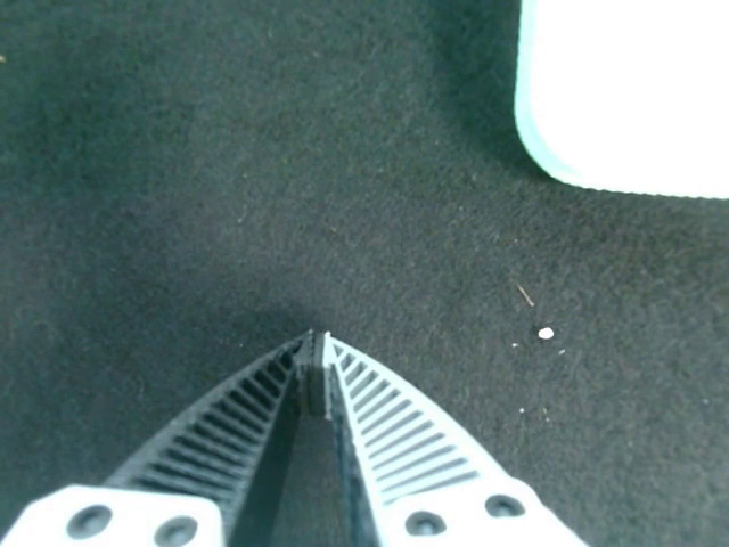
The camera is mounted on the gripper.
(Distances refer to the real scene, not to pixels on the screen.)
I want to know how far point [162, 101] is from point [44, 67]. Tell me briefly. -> The distance is about 4.8 cm.
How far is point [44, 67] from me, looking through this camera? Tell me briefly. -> 17.8 cm.
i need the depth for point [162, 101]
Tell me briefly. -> 16.9 cm, roughly.
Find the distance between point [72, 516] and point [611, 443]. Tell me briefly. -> Roughly 12.5 cm in a straight line.
